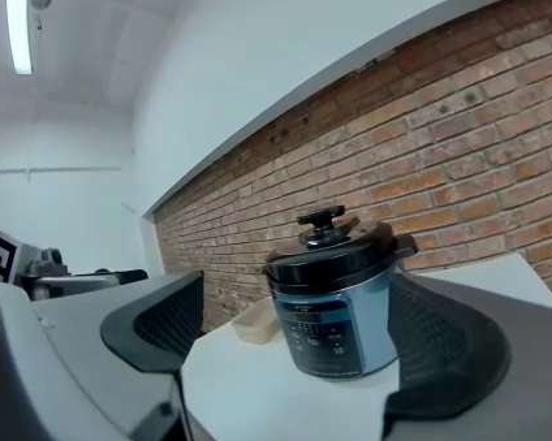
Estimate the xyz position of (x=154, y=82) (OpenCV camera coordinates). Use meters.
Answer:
(-1.323, -1.368, 1.572)

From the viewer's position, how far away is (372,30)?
33.1 centimetres

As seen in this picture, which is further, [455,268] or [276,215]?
[276,215]

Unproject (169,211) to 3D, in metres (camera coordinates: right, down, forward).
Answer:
(-1.100, -0.064, 1.941)

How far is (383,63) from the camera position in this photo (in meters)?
0.447

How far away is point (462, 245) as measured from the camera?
434 mm

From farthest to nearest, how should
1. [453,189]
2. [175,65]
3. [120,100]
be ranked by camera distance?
[120,100] → [175,65] → [453,189]

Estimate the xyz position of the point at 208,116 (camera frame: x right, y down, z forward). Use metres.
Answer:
(-0.357, -0.522, 0.897)

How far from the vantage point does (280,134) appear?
2.599 ft

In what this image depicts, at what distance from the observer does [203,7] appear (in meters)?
0.830

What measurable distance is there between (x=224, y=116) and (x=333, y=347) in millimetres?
911

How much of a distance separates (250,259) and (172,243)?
4.489ft

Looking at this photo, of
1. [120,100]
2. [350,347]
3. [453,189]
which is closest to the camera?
[350,347]

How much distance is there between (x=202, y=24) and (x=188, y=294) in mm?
1568

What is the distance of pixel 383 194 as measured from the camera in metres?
0.565

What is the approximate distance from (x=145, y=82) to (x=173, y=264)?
2273mm

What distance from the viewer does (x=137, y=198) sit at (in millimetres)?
2487

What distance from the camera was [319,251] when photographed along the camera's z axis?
0.302 meters

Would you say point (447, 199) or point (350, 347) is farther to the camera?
point (447, 199)

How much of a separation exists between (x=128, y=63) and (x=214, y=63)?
206.4 centimetres

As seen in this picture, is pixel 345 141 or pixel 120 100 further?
pixel 120 100

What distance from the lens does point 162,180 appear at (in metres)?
1.546

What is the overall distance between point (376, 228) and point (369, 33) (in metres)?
0.514
